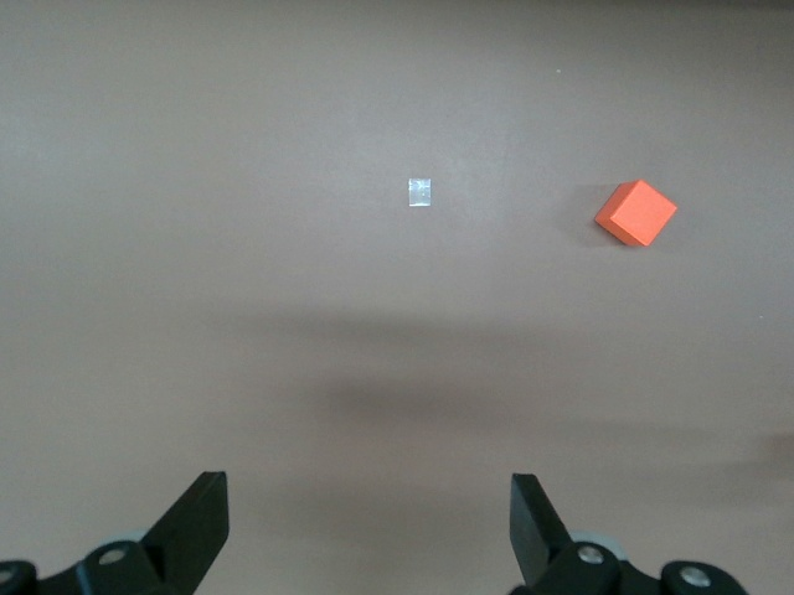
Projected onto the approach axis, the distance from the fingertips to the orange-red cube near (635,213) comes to 13.1in.
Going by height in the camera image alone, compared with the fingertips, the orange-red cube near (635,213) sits higher.
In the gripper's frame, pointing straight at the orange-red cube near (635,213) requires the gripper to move up.
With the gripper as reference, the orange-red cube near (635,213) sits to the right.
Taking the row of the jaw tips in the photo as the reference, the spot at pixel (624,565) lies below it.
